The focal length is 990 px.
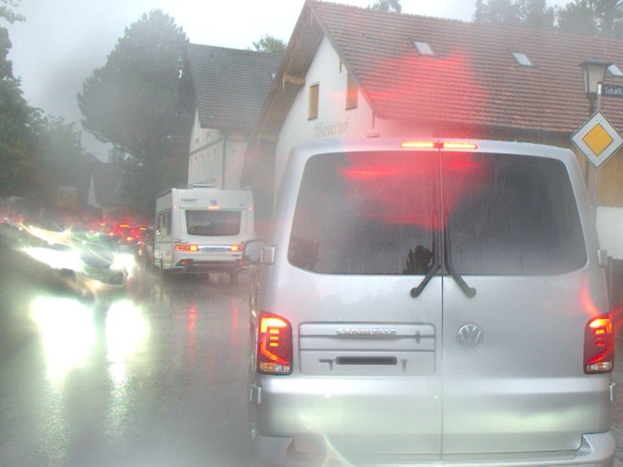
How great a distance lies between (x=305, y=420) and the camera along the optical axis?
15.2 ft

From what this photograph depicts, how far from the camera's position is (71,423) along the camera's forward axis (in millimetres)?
8103

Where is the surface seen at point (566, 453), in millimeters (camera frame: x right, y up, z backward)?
(1211, -997, -4650)

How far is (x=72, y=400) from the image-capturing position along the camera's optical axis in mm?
8892

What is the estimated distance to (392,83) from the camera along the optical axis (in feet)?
105

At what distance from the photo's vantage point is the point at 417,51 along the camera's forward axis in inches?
1360

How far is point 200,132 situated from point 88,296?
133 ft

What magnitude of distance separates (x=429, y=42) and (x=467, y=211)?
105 ft

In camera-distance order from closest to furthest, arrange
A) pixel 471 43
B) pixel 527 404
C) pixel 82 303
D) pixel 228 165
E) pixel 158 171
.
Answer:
pixel 527 404
pixel 82 303
pixel 471 43
pixel 228 165
pixel 158 171

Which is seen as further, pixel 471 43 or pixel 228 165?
pixel 228 165

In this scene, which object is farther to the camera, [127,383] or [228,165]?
[228,165]

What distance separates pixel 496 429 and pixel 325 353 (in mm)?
868

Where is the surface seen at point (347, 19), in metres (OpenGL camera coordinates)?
(1.28, 7.31, -35.60)

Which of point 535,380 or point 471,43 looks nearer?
point 535,380

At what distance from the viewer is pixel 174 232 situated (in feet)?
91.0

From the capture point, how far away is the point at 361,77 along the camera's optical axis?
31917 mm

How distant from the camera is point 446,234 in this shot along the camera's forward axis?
15.4 feet

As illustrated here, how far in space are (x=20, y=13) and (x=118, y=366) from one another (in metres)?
39.8

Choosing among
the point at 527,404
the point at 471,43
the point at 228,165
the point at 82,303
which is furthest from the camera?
the point at 228,165

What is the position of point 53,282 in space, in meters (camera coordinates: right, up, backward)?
(-5.96, -1.08, -23.77)

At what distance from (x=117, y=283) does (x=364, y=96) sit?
1306 centimetres

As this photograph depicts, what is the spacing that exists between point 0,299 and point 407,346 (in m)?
17.7

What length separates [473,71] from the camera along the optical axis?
112ft
